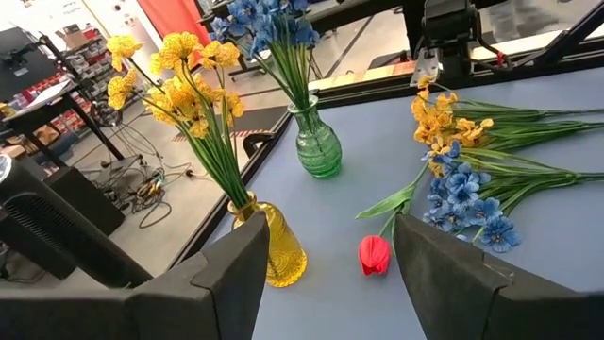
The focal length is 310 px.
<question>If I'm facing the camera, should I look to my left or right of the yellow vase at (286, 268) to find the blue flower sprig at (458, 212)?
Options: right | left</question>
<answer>left</answer>
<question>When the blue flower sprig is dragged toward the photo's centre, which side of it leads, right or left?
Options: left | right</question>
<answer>left</answer>
